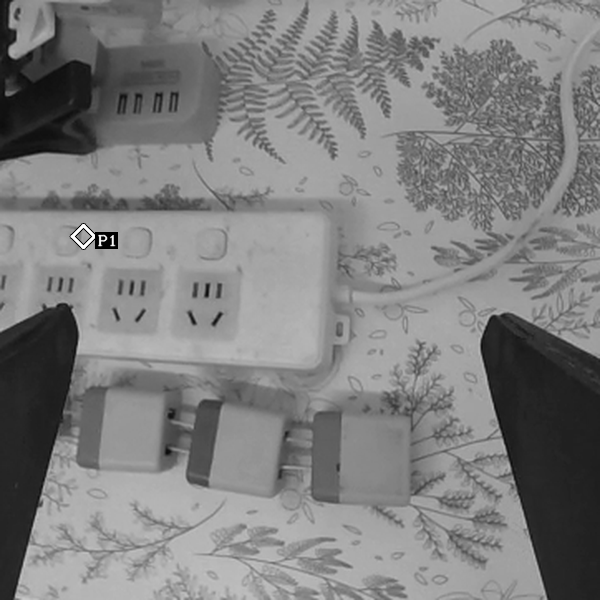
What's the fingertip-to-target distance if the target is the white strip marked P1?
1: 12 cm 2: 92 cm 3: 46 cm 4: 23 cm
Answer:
4
